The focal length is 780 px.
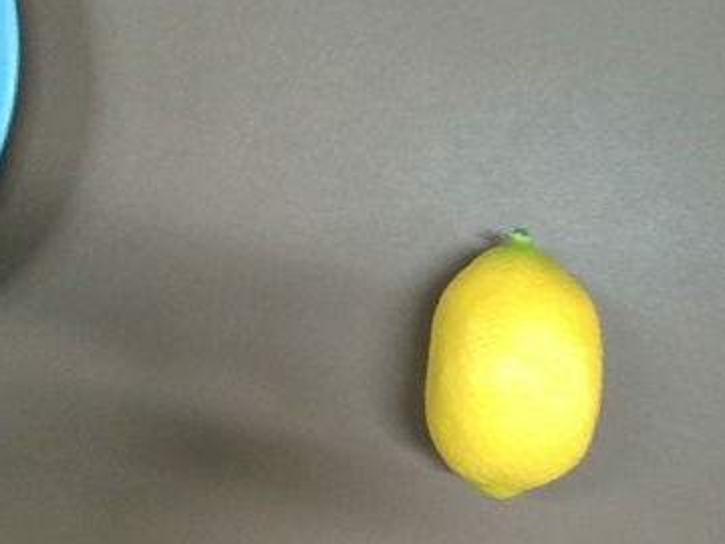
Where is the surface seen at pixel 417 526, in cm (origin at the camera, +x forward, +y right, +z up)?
(30.5, 2.2, -10.3)

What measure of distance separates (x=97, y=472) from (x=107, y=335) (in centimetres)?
5.5

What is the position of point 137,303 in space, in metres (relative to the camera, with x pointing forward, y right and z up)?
(0.301, -0.086, -0.013)

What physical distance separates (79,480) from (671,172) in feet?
0.852

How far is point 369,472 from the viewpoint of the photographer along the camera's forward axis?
304 millimetres

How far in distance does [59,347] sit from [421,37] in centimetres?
18.0

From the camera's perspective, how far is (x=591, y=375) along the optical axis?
0.248 meters

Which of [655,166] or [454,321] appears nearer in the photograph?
[454,321]

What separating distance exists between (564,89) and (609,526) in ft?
0.566

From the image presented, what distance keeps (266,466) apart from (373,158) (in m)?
0.126

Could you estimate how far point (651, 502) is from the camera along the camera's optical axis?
0.304 m

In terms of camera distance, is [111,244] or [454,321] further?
[111,244]

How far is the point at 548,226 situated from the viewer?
0.299 metres

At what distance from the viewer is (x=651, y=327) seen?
300 mm

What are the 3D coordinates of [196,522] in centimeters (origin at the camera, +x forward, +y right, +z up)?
(30.5, -6.7, -10.1)

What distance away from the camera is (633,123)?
29.7 cm

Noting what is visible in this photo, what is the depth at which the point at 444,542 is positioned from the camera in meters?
0.305

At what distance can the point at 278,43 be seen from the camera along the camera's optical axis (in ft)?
0.973

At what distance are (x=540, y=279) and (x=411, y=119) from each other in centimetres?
8.2

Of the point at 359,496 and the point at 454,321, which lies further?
the point at 359,496

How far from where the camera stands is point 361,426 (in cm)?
30.3
